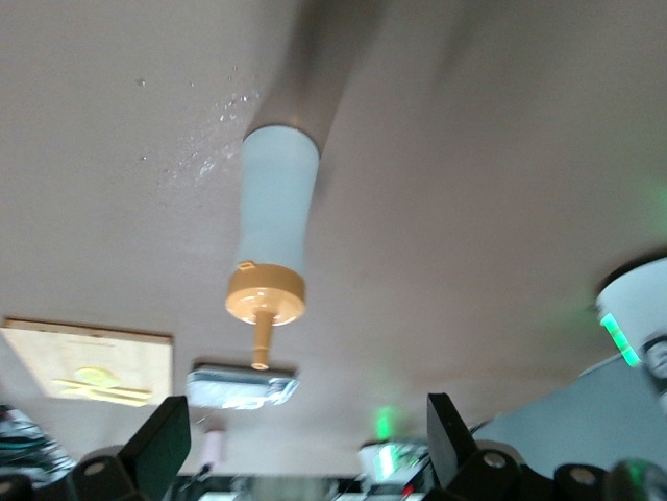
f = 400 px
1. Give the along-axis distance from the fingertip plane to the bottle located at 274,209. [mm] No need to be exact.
140 millimetres
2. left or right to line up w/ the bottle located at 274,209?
Left
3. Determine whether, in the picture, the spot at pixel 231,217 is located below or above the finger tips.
Above
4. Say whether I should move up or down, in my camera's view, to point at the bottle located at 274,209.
Up
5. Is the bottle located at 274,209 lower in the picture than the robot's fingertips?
No
